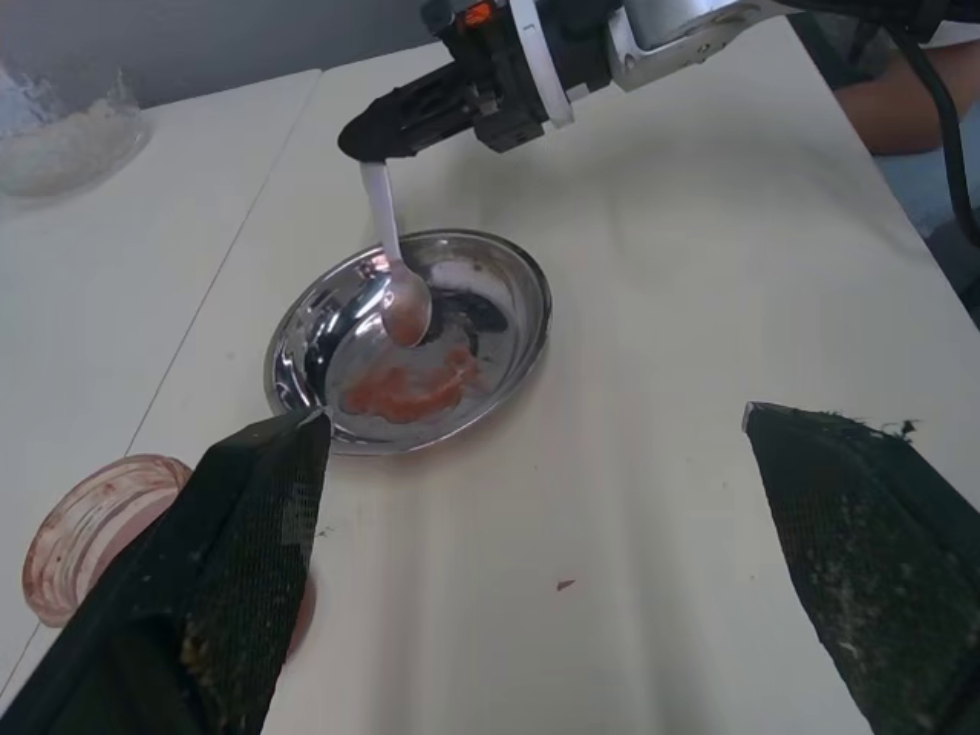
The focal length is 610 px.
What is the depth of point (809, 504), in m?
0.082
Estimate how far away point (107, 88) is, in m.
0.614
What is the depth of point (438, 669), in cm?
20.6
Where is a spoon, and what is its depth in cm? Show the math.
Location: (406, 302)
Edges: (386, 166), (411, 345)
Size in the image = sqrt((411 - 386)**2 + (345 - 166)**2) = 181 px
Actual size ~ 9.7 cm
Depth = focal length * actual size / size in the image = 610 * 9.7 / 181 = 32.7 cm
